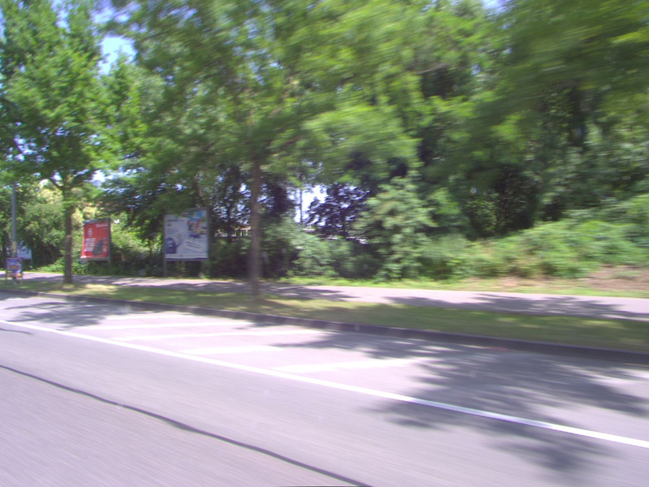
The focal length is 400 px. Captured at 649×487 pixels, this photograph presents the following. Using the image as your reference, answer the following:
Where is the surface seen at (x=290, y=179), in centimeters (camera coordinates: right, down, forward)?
(-141, -257, 1671)

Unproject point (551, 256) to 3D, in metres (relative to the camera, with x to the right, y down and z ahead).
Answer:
(7.38, 0.41, 12.96)

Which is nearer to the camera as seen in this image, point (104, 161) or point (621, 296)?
point (621, 296)

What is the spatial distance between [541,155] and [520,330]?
12.4 metres

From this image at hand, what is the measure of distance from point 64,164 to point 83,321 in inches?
321

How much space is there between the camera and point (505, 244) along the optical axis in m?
15.1

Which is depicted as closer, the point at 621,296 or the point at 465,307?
the point at 465,307

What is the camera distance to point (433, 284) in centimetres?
1346

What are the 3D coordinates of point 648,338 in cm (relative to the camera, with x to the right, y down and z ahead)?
(521, 146, 638)

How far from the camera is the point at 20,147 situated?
1561 cm

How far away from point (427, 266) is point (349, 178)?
16.8 feet

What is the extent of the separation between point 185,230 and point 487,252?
1589 centimetres

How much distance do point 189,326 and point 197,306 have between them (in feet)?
6.98

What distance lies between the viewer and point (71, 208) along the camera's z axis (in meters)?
14.1

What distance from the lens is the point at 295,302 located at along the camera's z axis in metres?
11.1

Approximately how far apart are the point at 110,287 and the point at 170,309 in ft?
20.6

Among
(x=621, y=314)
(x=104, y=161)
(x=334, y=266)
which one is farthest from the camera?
(x=334, y=266)

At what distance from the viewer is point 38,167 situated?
13.7 m

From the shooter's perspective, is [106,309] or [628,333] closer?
[628,333]

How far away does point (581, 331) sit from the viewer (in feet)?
22.9

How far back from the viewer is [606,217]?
1472cm

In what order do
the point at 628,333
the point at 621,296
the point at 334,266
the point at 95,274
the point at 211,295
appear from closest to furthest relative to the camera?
the point at 628,333
the point at 621,296
the point at 211,295
the point at 334,266
the point at 95,274

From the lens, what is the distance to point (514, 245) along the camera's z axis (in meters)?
14.9
